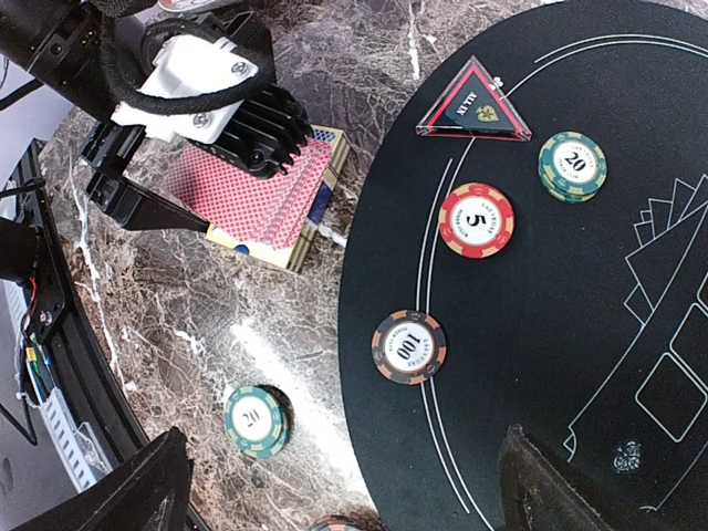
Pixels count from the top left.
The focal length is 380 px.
How far is the central mat at [574, 331] from where the picture was taken?

0.174 meters

in the picture how much farther away point [426, 134] is than point [180, 43]

0.083 meters

Could you estimate how far point [535, 291] is from the camera?

0.184 meters

Say the depth of point [550, 347].

0.176 meters

How far apart, point to point, are the central mat at [574, 331] and point [139, 425]?

0.299 meters

